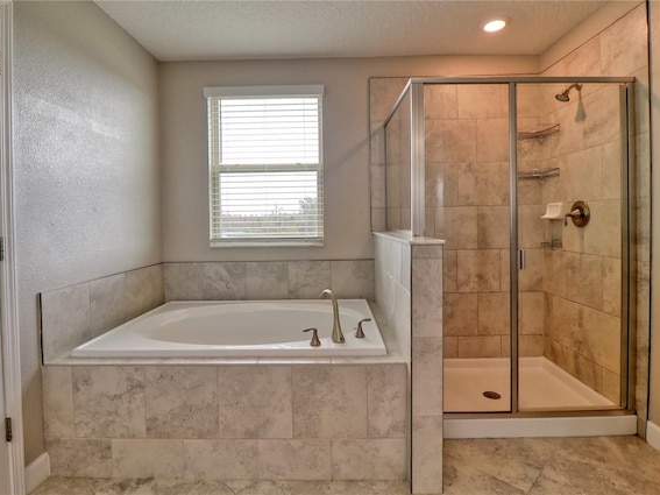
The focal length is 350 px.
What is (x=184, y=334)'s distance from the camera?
91.6 inches

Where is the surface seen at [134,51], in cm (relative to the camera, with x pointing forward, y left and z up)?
(231, 129, 129)

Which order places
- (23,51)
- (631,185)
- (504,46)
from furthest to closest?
(504,46) → (631,185) → (23,51)

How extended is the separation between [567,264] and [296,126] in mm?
2097

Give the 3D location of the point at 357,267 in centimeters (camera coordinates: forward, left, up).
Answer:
(269, -21, -15)

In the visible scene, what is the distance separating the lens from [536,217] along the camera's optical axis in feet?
7.55

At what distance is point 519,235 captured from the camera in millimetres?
2131

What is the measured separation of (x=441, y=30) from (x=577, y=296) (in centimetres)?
190

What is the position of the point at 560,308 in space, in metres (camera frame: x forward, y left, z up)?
(2.36, -1.53, -0.40)

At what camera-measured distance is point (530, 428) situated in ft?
6.19

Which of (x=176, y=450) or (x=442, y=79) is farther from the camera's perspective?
(x=442, y=79)

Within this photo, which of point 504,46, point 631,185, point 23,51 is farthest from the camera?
point 504,46

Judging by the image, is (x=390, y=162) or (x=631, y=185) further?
(x=390, y=162)

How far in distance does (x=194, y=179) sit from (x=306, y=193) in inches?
33.8

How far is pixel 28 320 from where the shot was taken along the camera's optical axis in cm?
152

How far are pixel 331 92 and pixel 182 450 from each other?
2.40m

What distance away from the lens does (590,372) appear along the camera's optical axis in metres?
2.13

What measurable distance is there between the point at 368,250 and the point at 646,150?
1.67 m

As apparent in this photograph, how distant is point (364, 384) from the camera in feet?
4.99

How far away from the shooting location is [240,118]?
8.72 ft

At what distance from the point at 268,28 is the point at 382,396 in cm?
221

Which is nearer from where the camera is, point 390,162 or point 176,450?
point 176,450

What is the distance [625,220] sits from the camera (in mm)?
1917
